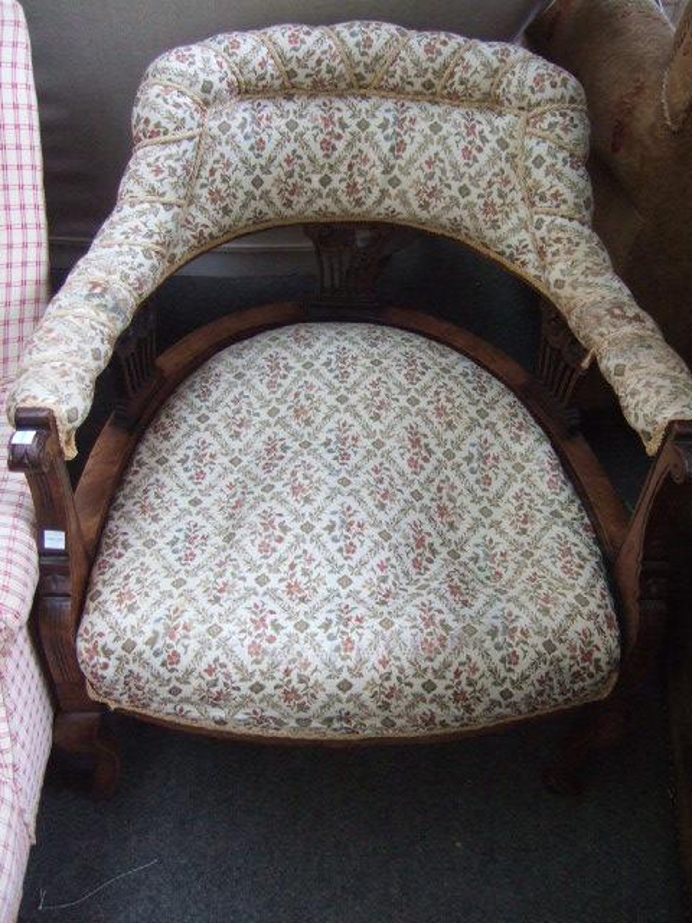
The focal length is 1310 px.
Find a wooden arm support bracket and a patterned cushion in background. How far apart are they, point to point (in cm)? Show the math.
Wooden arm support bracket: at (54, 550), depth ≈ 126.5 cm
Patterned cushion in background: at (346, 548), depth ≈ 135.6 cm
Offset across the image ≈ 28.3 cm
Depth offset = 135.6 - 126.5 = 9.1 cm
Distance = √(offset across the image² + depth offset²) = √(28.3² + 9.1²) = 29.7 cm
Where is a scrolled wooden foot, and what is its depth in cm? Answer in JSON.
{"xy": [586, 746], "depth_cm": 142.5}
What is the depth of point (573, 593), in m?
1.327
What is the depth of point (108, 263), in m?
1.362
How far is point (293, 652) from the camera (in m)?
1.280
